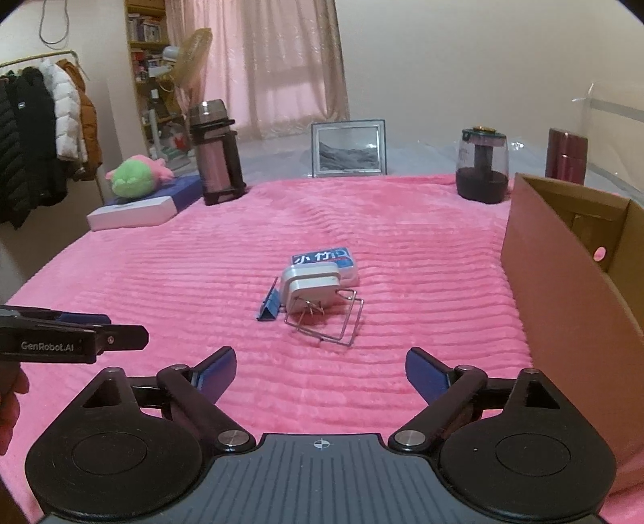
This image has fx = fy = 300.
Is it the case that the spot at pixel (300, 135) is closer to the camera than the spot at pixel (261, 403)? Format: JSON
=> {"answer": false}
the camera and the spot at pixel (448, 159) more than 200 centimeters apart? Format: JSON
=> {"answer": false}
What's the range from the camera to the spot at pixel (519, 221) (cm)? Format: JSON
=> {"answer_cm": 29.4}
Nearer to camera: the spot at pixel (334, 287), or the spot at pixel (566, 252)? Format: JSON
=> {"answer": "spot at pixel (566, 252)"}
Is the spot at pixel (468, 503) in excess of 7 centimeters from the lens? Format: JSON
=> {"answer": false}
